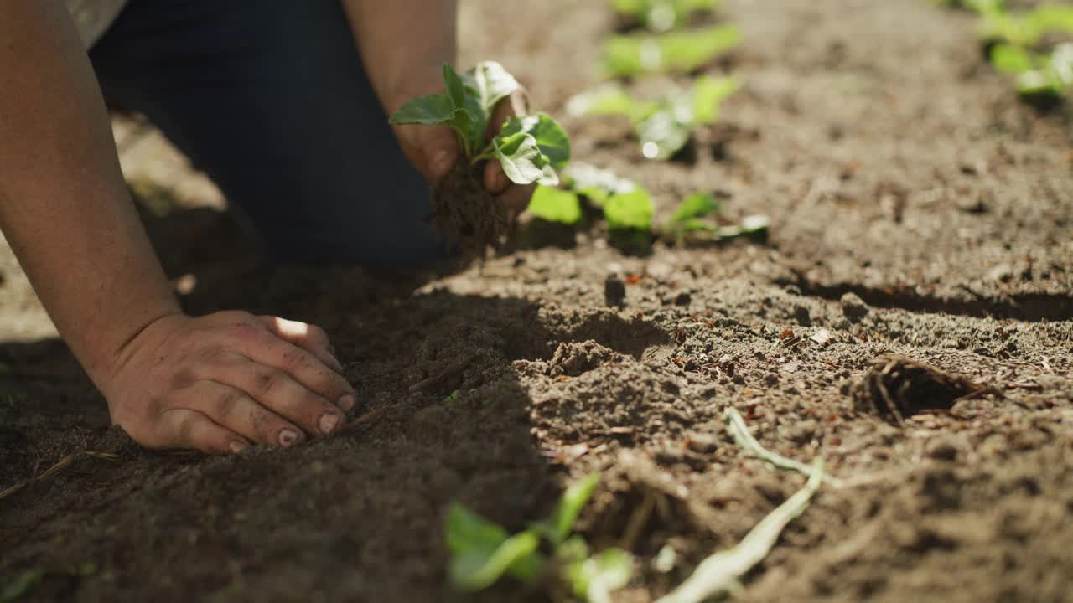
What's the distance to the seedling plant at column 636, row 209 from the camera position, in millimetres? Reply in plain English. The seedling plant at column 636, row 209 lies at roughly 934 mm from the camera.
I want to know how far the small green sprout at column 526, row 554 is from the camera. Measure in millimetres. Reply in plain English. The depth at the small green sprout at column 526, row 554 is 532 mm.
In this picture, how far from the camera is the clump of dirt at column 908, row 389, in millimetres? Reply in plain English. The range from the camera to the clump of dirt at column 908, row 389 is 672 mm.
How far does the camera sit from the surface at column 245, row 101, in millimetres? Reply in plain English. In camera coordinates, the surface at column 245, row 101 has a depth of 1005 mm.
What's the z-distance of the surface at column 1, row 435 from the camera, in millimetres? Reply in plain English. The depth of the surface at column 1, row 435 is 741 mm.
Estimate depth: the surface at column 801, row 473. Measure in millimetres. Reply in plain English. The surface at column 801, row 473 has a depth from the camera of 608 mm.
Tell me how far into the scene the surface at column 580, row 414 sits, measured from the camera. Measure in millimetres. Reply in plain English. The camera is separated from the surface at column 580, row 414 by 663 mm.
